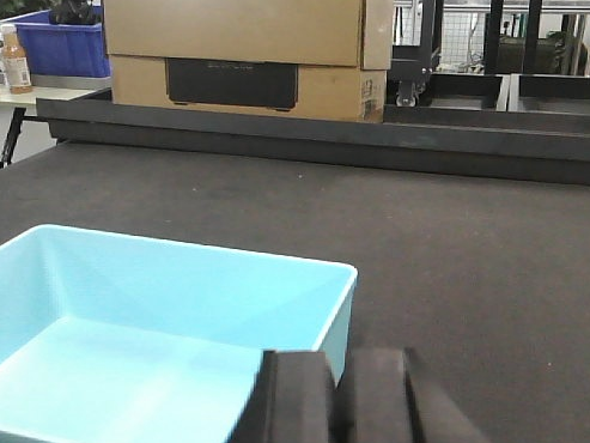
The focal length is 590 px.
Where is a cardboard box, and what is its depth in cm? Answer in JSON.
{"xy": [272, 47], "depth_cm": 99.2}
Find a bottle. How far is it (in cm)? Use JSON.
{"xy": [14, 55], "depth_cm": 168.1}
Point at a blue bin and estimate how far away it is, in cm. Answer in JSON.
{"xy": [60, 49], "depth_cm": 173.1}
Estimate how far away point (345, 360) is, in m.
0.536
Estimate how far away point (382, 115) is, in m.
1.131
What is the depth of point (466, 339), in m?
0.564
